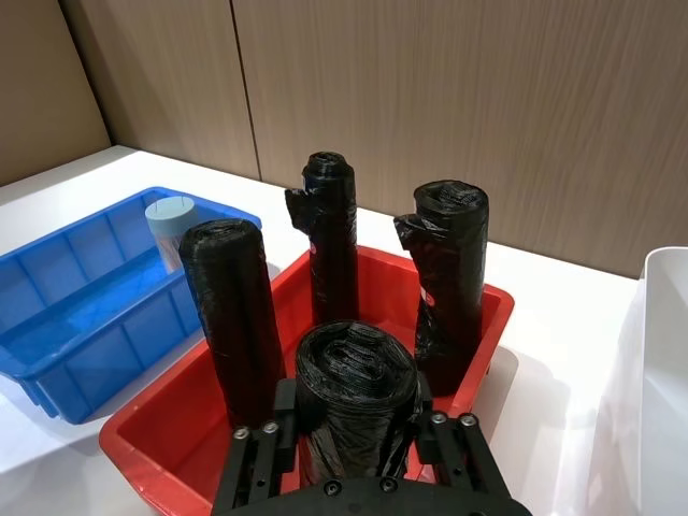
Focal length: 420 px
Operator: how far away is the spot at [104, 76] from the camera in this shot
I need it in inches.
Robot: 29.3 in
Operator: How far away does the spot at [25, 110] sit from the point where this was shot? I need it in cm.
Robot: 68.7 cm
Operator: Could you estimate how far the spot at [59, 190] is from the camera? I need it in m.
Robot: 0.671 m
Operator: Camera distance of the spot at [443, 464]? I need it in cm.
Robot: 12.8 cm
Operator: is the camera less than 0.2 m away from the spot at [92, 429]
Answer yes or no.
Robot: No
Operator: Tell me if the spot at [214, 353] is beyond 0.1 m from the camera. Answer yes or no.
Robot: Yes
